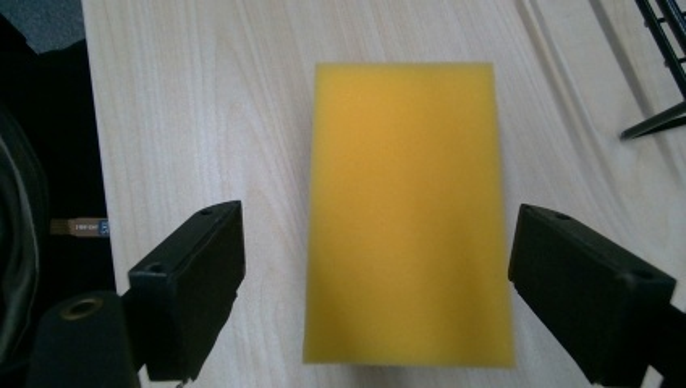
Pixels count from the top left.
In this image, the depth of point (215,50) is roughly 7.1 in.
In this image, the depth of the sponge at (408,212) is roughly 4.8 in.
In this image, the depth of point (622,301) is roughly 2.4 in.
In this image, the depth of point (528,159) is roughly 6.3 in.
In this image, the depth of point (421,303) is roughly 4.6 in.
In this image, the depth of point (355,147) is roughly 5.1 in.
